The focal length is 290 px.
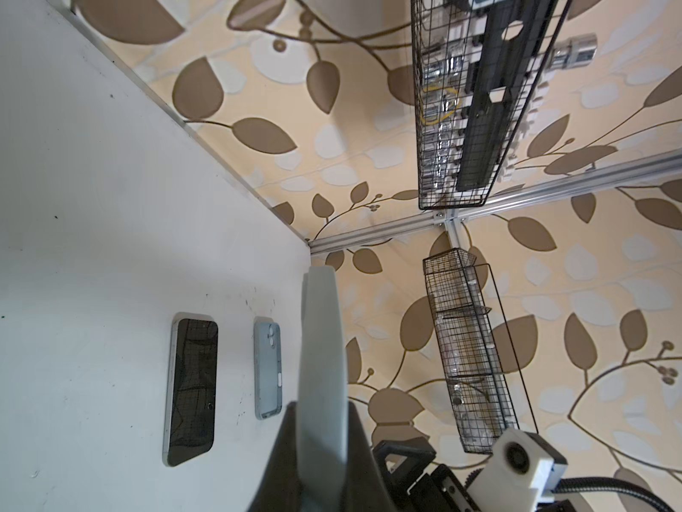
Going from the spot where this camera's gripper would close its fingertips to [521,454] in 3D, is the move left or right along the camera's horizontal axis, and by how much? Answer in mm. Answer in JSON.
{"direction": "right", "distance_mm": 160}

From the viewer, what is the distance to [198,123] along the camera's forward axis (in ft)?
1.480

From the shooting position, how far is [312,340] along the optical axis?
0.072 m

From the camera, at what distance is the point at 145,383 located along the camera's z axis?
0.281 metres

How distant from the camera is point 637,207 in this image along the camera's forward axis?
71.5cm

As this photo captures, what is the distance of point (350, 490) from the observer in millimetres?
62

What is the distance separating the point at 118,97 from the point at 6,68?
0.101 meters

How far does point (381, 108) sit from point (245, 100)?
21.9 cm

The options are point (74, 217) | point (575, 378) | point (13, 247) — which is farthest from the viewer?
point (575, 378)

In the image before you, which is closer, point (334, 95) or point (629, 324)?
point (334, 95)

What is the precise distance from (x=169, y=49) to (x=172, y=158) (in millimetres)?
124

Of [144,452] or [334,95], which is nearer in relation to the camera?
[144,452]

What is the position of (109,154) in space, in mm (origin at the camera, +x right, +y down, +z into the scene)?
(-251, -103, 290)

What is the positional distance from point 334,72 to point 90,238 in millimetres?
361

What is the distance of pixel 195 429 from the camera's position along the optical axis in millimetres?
324

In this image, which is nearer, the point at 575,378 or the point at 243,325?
the point at 243,325

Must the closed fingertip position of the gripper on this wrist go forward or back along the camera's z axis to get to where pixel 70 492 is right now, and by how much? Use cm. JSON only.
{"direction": "forward", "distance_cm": 11.3}

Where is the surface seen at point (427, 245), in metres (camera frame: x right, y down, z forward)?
(0.243, -0.027, 0.828)

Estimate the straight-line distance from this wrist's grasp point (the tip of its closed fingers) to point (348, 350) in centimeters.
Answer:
73.3

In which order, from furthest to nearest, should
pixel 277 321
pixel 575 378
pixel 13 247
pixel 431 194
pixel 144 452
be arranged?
pixel 575 378 > pixel 277 321 > pixel 431 194 > pixel 144 452 > pixel 13 247

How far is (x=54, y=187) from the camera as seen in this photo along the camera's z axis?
0.235m

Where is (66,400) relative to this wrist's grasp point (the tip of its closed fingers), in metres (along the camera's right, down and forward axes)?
(-0.215, 0.058, 0.121)

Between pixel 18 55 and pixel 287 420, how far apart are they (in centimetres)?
36.5

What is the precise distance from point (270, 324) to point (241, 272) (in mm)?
115

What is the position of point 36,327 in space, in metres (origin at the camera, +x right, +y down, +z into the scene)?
(-0.238, 0.052, 0.206)

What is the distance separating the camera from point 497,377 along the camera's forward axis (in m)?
0.652

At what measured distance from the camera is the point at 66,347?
222 millimetres
